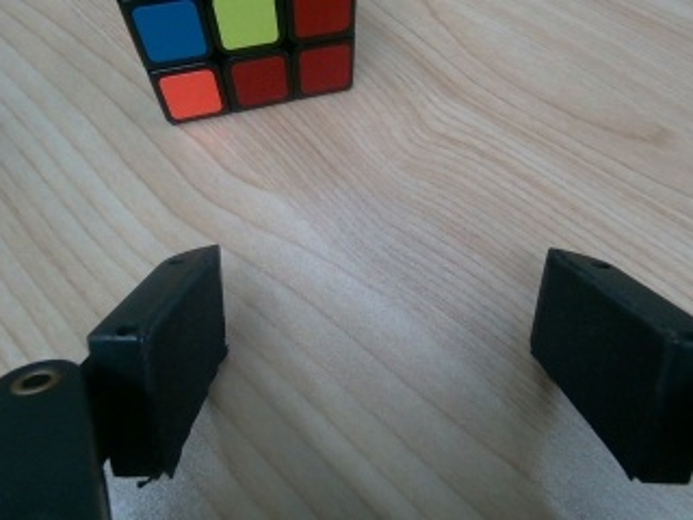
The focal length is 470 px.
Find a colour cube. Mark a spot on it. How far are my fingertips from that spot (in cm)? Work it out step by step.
Where the fingertips would meet: at (370, 287), depth ≈ 11.2 cm
Colour cube: at (239, 55), depth ≈ 12.2 cm
Forward = object depth − fingertip depth = 12.2 − 11.2 = 1.0 cm
Right of the fingertips ≈ -3.3 cm
Down from the fingertips ≈ -6.0 cm
Total distance = √(forward² + right² + down²) = √(1.0² + (-3.3)² + (-6.0)²) = 6.9 cm
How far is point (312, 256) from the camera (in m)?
0.115
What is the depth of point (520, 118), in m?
0.137
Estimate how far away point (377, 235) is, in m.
0.118
